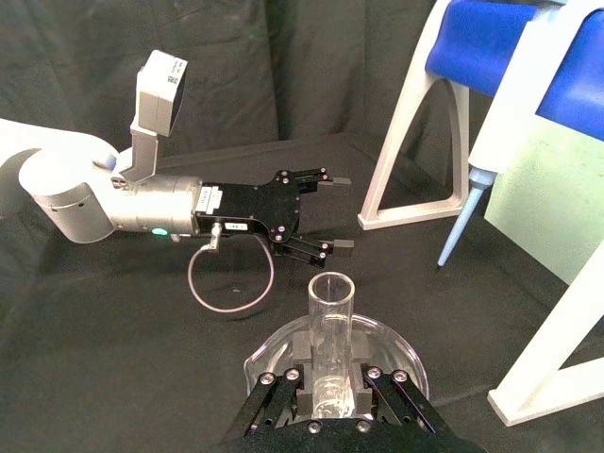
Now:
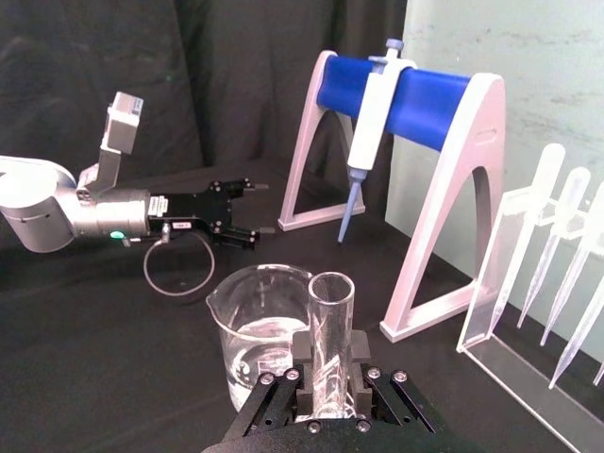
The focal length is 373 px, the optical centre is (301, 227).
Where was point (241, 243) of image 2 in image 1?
[307, 258]
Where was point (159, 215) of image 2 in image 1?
[210, 212]
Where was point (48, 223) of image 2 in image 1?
[82, 212]
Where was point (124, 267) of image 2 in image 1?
[175, 260]
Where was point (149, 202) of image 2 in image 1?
[199, 194]
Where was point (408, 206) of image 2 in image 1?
[518, 200]
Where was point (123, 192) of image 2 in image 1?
[168, 181]
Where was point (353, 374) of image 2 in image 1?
on the gripper
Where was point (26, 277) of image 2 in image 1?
[77, 260]
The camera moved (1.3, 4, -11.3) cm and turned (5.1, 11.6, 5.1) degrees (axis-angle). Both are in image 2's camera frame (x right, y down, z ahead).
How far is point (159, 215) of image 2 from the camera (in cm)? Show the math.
In image 1: (210, 212)
Lens distortion: small
Without the rotation = (210, 212) rotated by (-5.1, -11.6, -5.1) degrees = (125, 258)
Shift in y = 258 - 215 = 43 px
Pixels from centre = 258 - 227 = 31 px
Depth = (focal length * move down - pixels from centre * move ahead) / shift = (373 * 4 - 31 * (-11.3)) / 43 = (1492 - (-350.3)) / 43 = 1842.3 / 43 = 42.8 cm
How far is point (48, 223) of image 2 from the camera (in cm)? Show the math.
In image 1: (82, 212)
Lens distortion: small
Without the rotation = (82, 212) rotated by (-5.1, -11.6, -5.1) degrees = (-35, 272)
Shift in x = -35 - 48 = -83 px
Pixels from centre = -35 - 301 = -336 px
Depth = (focal length * move right - pixels from centre * move ahead) / shift = (373 * 1.3 - (-336) * (-11.3)) / (-83) = (484.9 - 3796.8) / (-83) = -3311.9 / (-83) = 39.9 cm
